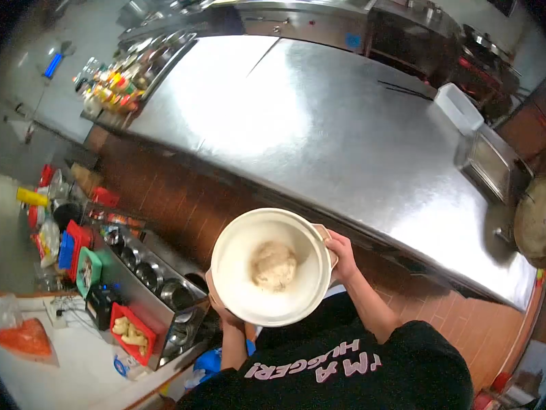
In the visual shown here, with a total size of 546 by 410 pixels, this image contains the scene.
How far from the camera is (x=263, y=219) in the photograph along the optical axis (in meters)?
0.483

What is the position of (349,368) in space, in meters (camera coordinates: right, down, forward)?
(0.105, 0.225, 0.211)

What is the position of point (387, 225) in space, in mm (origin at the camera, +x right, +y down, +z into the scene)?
(360, 62, 591)

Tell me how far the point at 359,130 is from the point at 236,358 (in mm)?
779

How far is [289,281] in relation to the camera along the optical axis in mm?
498

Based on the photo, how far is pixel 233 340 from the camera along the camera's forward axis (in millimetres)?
438

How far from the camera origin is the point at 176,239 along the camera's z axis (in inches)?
57.47

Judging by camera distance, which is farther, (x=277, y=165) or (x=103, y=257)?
(x=103, y=257)

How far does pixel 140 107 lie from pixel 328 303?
134.2cm

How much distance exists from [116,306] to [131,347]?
19.0cm

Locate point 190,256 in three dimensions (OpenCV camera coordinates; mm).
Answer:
(-607, 368, 1423)

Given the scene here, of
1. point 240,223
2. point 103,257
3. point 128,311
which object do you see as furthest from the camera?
point 103,257

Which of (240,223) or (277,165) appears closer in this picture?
(240,223)

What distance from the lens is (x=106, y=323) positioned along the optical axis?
614 mm

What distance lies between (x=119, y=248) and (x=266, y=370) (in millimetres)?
1278

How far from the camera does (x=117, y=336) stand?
1.947 ft

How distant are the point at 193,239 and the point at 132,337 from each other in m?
0.906

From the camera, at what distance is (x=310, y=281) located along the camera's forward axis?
45.5cm

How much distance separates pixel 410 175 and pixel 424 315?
1.252 metres

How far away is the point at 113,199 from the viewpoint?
1519mm

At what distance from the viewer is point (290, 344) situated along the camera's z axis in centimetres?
55.7

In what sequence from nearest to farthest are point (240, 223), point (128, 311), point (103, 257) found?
point (240, 223), point (128, 311), point (103, 257)
